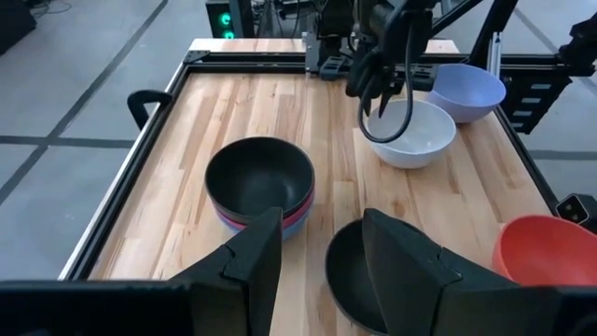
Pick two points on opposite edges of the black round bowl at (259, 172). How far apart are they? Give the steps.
True size ≈ 15.4 cm
Edge pixels: (206, 187), (313, 169)
Apparent size = √((313 - 206)² + (187 - 169)²) = 109 px
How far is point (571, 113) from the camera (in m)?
2.04
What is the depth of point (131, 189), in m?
0.55
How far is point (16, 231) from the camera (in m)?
1.50
